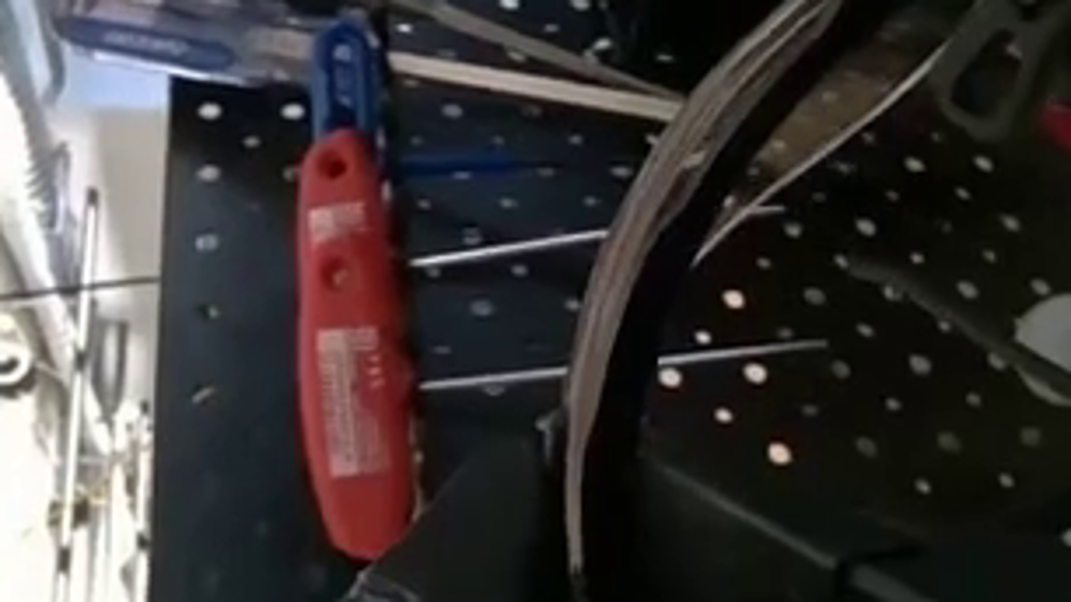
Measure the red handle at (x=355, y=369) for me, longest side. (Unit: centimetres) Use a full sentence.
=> The physical length of the red handle at (x=355, y=369) comes to roughly 11.2 centimetres.
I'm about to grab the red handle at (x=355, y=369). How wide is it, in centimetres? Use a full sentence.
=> The estimated width of the red handle at (x=355, y=369) is 2.4 centimetres.
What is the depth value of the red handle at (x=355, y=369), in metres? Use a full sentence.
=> The estimated depth of the red handle at (x=355, y=369) from the camera is 0.268 metres.
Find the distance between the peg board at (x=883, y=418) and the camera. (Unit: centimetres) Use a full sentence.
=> From the viewpoint of this photo, the peg board at (x=883, y=418) is 30.0 centimetres away.
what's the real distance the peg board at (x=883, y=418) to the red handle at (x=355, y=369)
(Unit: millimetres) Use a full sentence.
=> distance from the peg board at (x=883, y=418) to the red handle at (x=355, y=369) is roughly 141 millimetres
